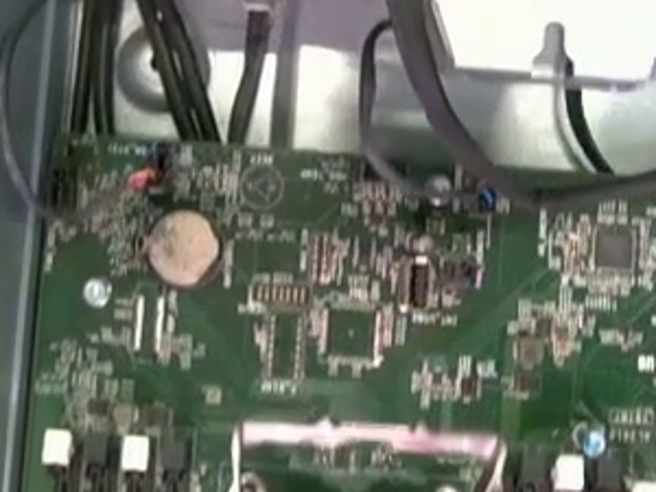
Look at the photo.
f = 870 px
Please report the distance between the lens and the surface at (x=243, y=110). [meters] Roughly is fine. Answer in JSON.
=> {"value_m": 0.26}
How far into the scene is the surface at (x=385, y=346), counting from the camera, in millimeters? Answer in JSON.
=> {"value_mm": 250}
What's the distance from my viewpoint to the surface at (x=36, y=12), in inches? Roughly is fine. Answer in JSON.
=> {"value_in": 8}
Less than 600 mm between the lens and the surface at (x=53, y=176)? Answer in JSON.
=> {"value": true}
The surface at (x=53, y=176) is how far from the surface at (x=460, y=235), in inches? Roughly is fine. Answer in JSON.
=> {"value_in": 5}
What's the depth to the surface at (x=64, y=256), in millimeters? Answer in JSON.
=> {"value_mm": 246}
